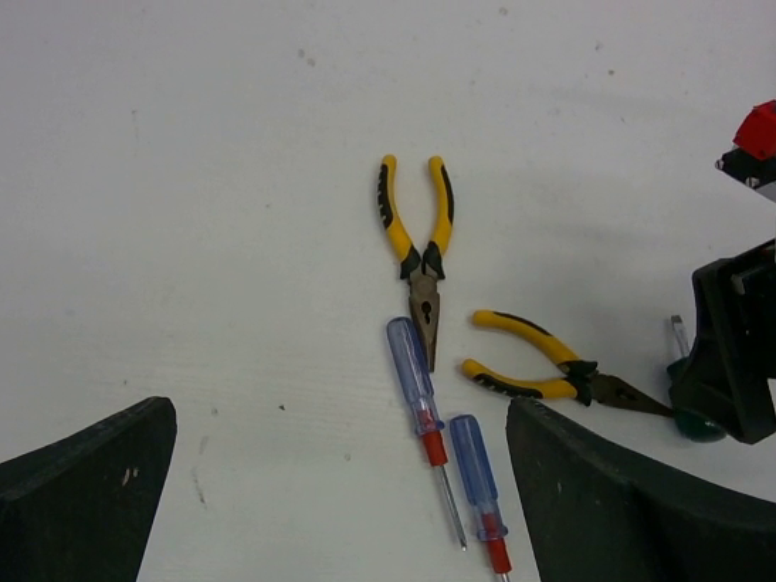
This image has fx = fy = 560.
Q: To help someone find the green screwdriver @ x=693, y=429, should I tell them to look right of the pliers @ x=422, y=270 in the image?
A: Yes
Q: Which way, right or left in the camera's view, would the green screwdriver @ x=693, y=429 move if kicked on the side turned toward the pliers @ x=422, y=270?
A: Right
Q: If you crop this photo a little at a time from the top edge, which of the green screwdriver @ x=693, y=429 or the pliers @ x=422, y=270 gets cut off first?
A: The pliers
